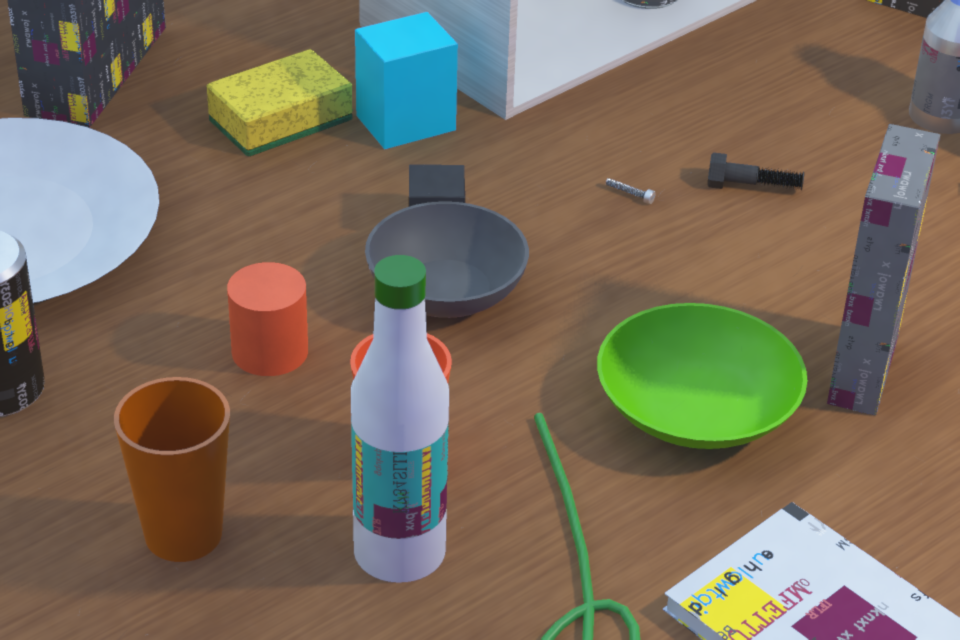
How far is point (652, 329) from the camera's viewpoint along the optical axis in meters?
1.449

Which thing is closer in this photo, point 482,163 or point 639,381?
point 639,381

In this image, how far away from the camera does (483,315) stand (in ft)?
4.898

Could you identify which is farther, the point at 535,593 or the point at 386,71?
the point at 386,71

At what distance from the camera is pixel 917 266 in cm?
155.4

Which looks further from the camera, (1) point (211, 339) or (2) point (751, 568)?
(1) point (211, 339)

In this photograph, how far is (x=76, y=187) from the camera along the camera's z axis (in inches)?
62.81

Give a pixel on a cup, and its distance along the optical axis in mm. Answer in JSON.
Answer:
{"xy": [179, 478], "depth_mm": 1232}

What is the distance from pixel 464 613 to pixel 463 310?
271mm

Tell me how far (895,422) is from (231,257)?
0.516m

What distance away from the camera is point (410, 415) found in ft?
3.916

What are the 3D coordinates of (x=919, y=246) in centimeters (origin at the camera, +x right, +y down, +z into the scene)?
(34.7, -5.8, 157.4)

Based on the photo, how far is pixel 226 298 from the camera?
1.500 m

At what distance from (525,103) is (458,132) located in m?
0.068

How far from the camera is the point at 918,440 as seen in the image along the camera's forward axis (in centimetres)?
139.9

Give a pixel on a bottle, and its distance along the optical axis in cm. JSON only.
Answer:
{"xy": [399, 434], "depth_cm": 120.0}

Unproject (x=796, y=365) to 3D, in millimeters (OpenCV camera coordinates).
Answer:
(223, 32, 1409)

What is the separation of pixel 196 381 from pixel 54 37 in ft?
1.548

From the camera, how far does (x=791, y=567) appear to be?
1.280 m
